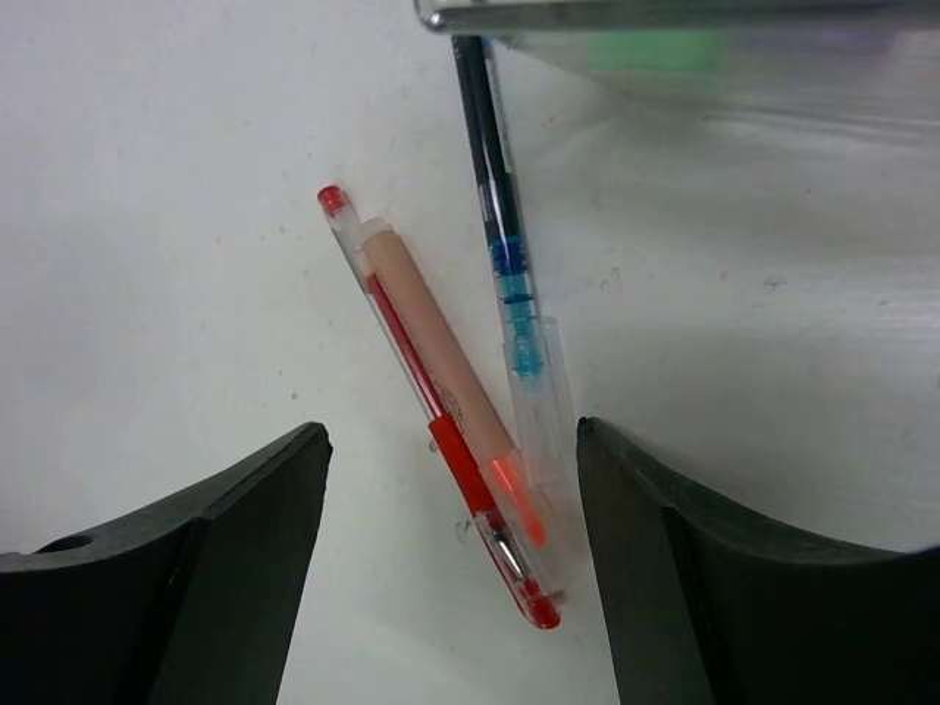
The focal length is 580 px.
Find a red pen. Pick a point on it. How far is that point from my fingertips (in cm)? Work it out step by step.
Where the fingertips would meet: pixel (452, 431), depth ≈ 14.9 cm
Red pen: pixel (536, 605), depth ≈ 16.4 cm
Ahead = object depth - fingertip depth = 16.4 - 14.9 = 1.5 cm
Right of the fingertips ≈ 2.3 cm
Down from the fingertips ≈ 5.2 cm
Total distance = √(ahead² + right² + down²) = √(1.5² + 2.3² + 5.2²) = 5.9 cm
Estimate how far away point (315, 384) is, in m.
0.214
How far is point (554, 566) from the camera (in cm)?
16.3
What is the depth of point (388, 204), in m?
0.180
